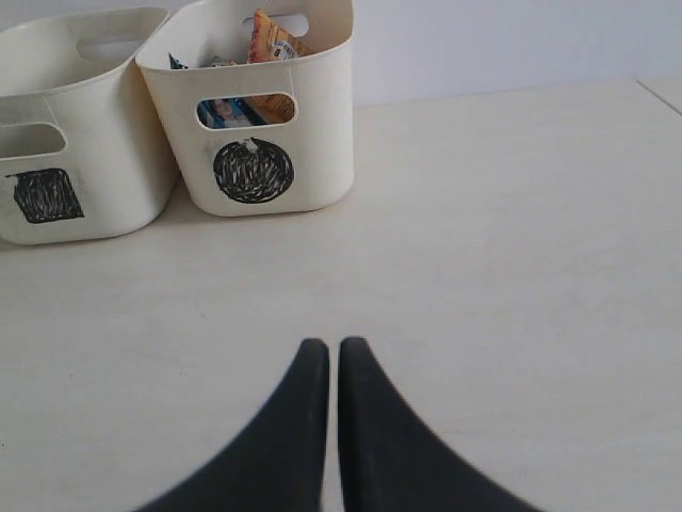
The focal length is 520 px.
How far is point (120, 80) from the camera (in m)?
0.414
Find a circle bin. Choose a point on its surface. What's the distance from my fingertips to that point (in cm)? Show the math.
Where the fingertips would meet: pixel (336, 372), depth: about 12.0 cm
Circle bin: pixel (309, 149), depth: about 43.9 cm
Ahead = object depth - fingertip depth = 43.9 - 12.0 = 31.9 cm
Right of the fingertips: about -2.4 cm
Down from the fingertips: about -10.1 cm
Straight-line distance = sqrt(ahead^2 + right^2 + down^2) = sqrt(31.9^2 + (-2.4)^2 + (-10.1)^2) = 33.5 cm
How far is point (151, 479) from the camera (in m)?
0.290
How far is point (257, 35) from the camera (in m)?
0.532
